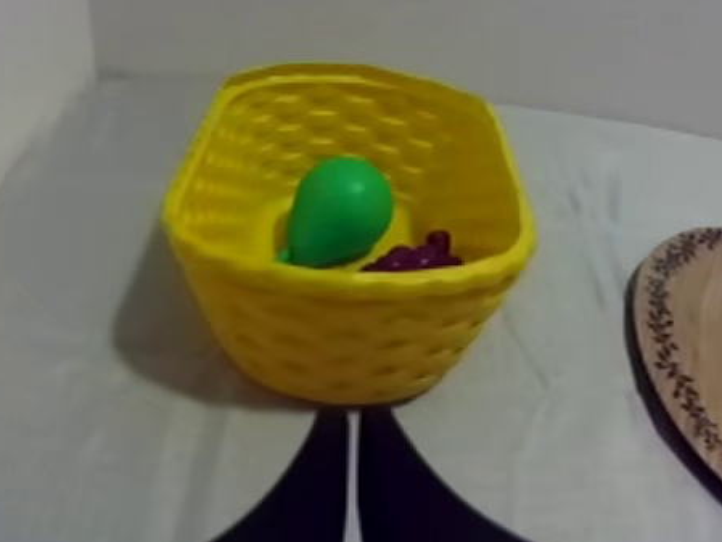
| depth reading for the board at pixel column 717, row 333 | 39 cm |
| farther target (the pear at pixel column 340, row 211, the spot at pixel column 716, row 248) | The spot at pixel column 716, row 248 |
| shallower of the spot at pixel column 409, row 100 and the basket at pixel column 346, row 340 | The basket at pixel column 346, row 340 |
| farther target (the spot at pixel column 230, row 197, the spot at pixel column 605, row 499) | The spot at pixel column 230, row 197 |
